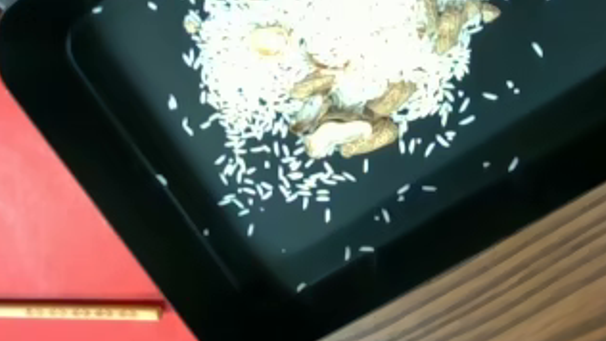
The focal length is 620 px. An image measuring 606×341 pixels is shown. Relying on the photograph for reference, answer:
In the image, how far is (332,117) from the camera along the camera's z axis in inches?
10.83

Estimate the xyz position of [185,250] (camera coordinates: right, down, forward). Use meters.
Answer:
(-0.055, 0.037, 0.298)

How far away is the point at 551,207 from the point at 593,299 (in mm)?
73

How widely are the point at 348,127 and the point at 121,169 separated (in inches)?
4.19

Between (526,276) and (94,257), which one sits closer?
(526,276)

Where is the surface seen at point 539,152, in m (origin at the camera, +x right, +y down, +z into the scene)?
(0.104, -0.008, 0.268)

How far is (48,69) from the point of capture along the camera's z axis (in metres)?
0.280

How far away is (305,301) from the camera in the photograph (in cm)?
30.3

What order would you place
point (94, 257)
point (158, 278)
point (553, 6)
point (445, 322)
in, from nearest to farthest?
point (553, 6), point (158, 278), point (445, 322), point (94, 257)

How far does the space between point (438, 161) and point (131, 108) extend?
144 millimetres

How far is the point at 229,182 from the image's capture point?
29.7 cm

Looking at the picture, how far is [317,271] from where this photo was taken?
303mm

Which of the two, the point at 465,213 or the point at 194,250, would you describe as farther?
the point at 194,250

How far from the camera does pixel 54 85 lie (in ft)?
0.922

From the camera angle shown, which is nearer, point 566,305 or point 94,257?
point 566,305

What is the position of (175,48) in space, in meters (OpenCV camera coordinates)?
(-0.057, -0.055, 0.283)

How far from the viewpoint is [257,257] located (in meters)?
0.306

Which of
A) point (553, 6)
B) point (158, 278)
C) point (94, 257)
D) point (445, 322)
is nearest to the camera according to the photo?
point (553, 6)

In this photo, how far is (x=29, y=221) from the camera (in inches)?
12.71

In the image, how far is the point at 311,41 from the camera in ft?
0.881

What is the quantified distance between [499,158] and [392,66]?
6.3 centimetres

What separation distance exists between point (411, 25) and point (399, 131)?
4.7cm

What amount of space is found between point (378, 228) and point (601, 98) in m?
0.114
